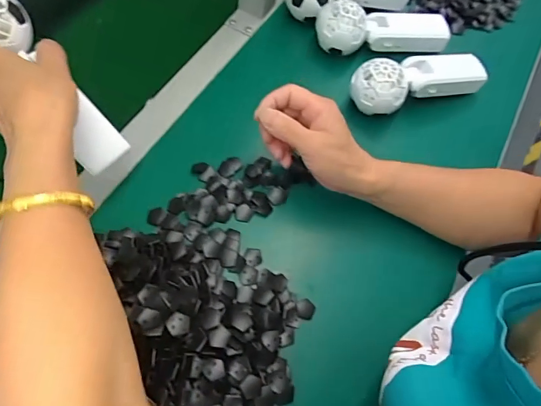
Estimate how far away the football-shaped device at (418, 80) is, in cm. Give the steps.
Opposite edges: (349, 88), (487, 79)
Real size ≈ 16.2 cm
Size in pixels = √((487 - 349)² + (88 - 79)²) = 138 px
Focal length ≈ 400 px
Distance = focal length · real size / size in pixels = 400 · 16.2 / 138 = 47.0 cm
